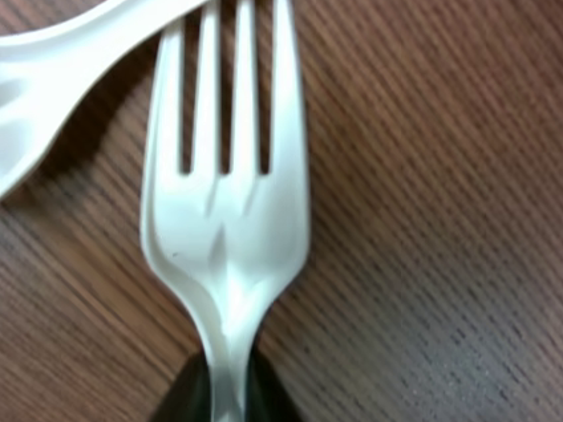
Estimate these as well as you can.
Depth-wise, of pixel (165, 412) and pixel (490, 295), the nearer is pixel (165, 412).
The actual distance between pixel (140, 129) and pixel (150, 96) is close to 0.7 centimeters.
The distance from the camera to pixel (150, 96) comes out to 8.0 centimeters.
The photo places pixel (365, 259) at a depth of 9.3 centimeters.
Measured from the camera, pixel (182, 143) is 8.0 centimeters away.
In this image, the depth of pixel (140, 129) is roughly 8.2 centimeters.
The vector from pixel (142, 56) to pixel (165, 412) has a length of 6.2 centimeters.
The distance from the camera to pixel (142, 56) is 7.8 centimeters.
